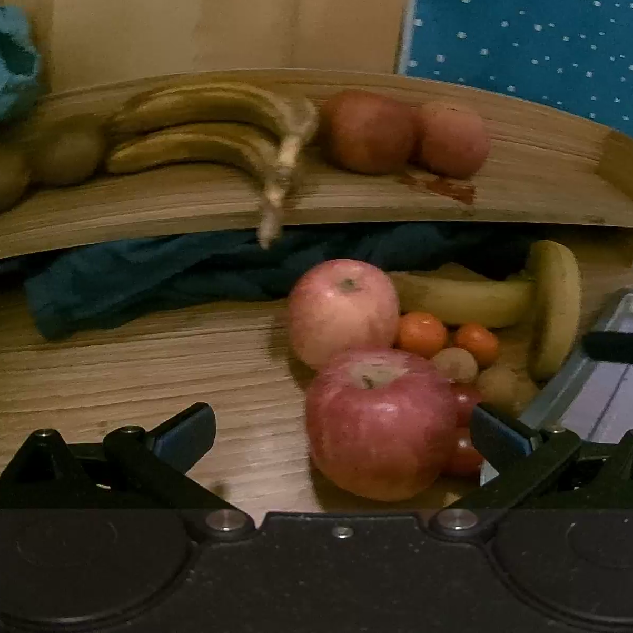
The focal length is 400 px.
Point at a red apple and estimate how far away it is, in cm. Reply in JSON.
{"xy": [380, 410], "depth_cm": 14.2}
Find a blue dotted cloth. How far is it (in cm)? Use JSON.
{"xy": [605, 35], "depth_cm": 27.9}
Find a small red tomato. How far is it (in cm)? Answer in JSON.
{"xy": [465, 463], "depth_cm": 16.7}
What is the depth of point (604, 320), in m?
0.266
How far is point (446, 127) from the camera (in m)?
0.263
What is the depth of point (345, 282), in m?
0.201
